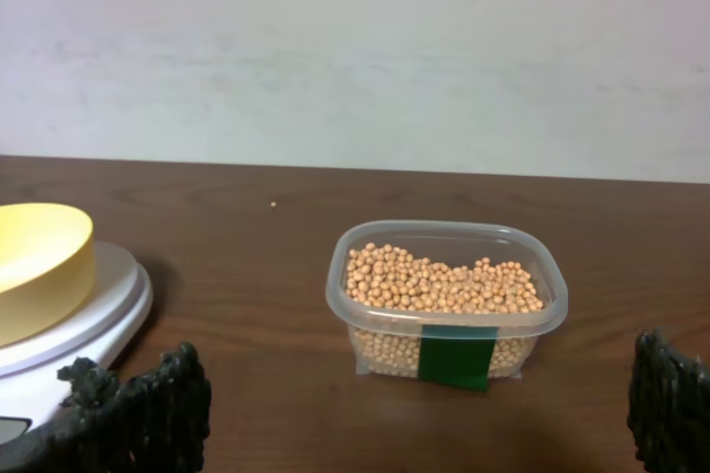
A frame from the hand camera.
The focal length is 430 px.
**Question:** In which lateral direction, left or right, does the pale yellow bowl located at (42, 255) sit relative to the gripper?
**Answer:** left

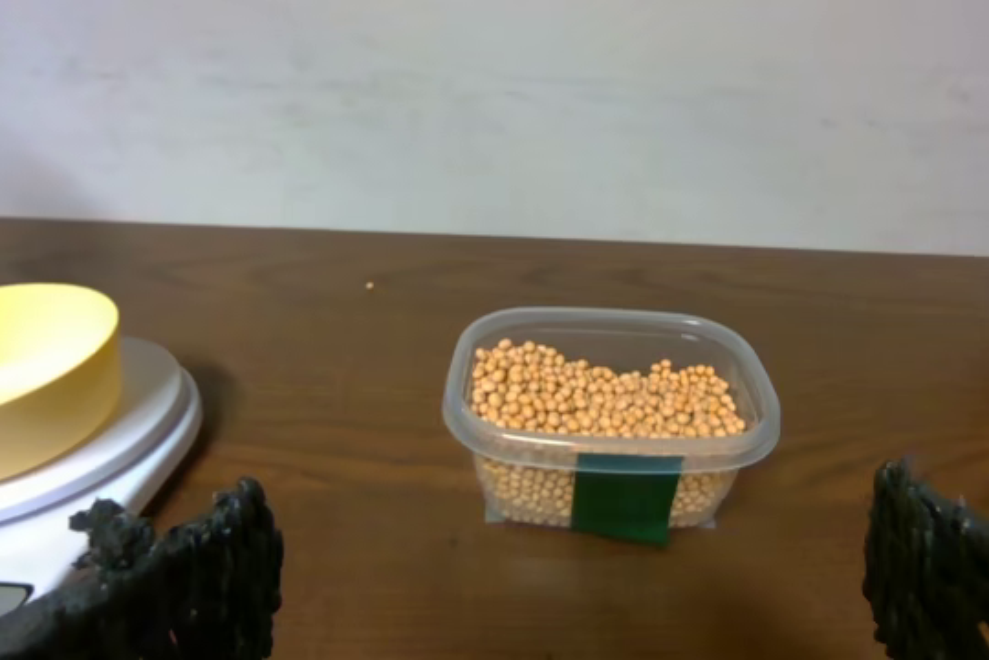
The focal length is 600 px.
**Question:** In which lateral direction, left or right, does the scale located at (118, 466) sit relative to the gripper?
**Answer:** left

